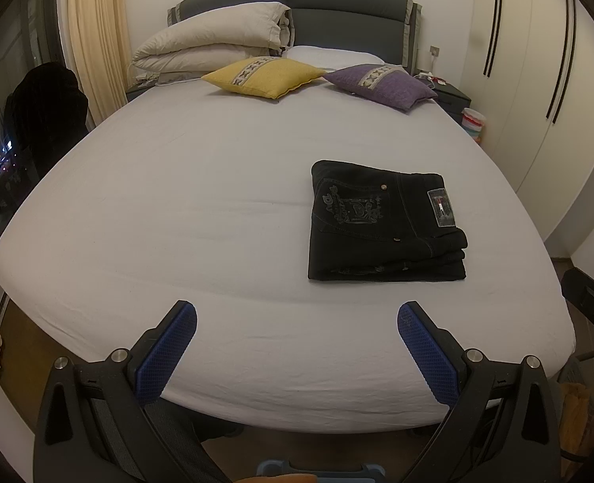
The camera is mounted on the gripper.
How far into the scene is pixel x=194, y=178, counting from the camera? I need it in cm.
52.5 centimeters.
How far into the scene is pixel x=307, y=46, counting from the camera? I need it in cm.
144.6 centimeters.
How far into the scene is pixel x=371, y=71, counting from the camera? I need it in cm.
89.2 centimeters.
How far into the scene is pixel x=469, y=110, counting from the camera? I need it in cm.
140.0 centimeters.
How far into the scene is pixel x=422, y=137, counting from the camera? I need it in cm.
69.5 centimeters.
